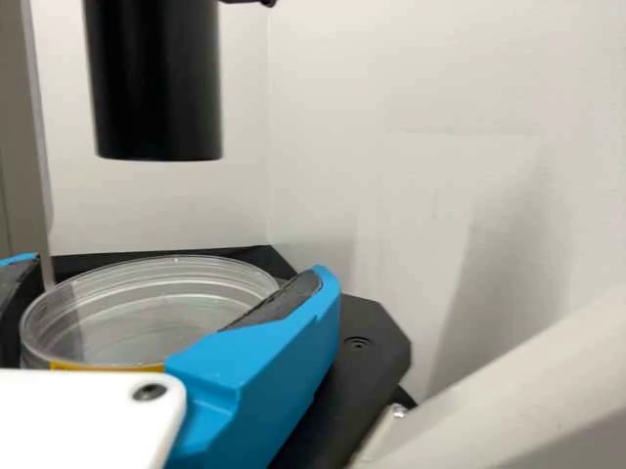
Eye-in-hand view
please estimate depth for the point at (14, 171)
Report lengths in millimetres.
264 millimetres.
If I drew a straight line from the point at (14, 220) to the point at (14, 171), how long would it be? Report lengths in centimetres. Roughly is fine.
3 centimetres.
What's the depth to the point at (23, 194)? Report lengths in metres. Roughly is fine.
0.27 metres.
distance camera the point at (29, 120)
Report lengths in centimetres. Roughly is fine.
27 centimetres.
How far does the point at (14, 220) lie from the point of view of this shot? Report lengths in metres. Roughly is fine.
0.27 metres.
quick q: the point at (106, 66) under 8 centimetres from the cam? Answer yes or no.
No.
